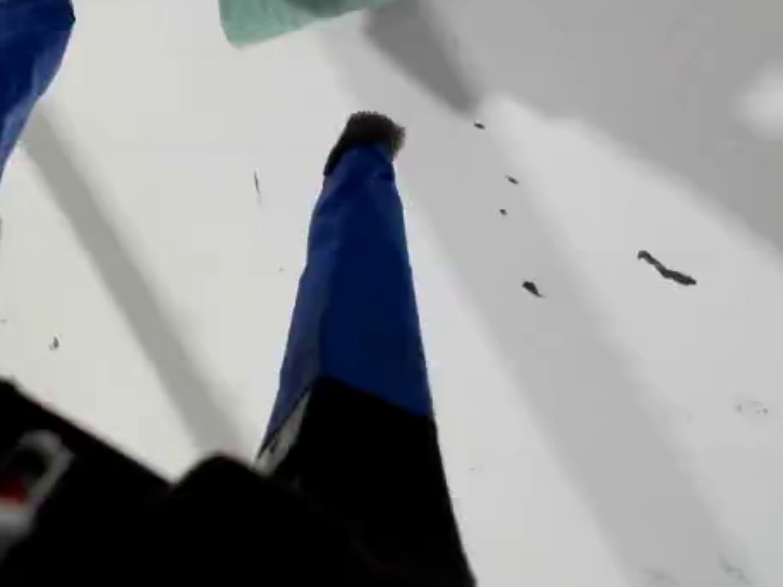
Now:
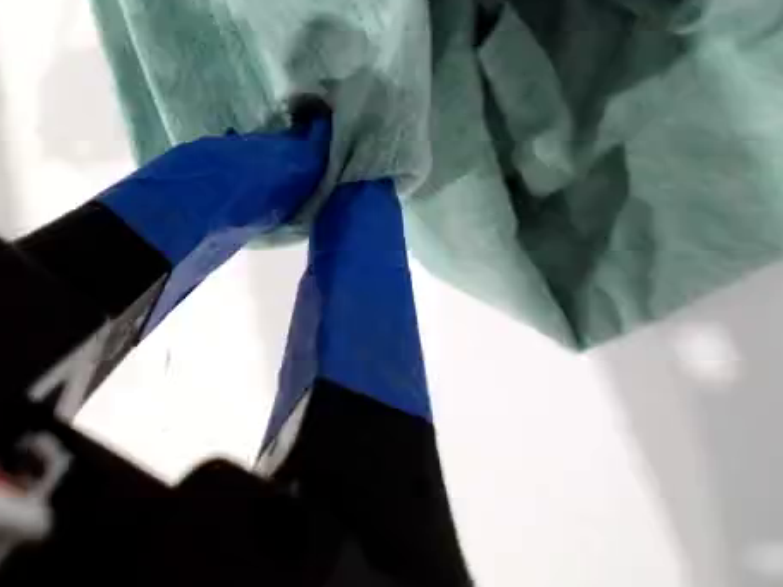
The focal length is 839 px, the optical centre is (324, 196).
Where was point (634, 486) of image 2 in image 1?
out of view
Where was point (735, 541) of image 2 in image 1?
out of view
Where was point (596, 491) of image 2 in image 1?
out of view
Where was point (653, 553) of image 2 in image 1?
out of view
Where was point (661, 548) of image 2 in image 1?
out of view
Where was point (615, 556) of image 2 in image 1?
out of view
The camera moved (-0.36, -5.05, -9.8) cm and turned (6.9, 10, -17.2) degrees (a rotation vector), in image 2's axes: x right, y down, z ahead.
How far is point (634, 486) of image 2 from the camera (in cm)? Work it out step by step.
Same point in image 1: out of view, so can't triangulate
Depth by eye ≈ 21.6 cm
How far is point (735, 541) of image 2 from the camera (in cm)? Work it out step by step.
Same point in image 1: out of view, so can't triangulate
Depth by eye ≈ 20.2 cm
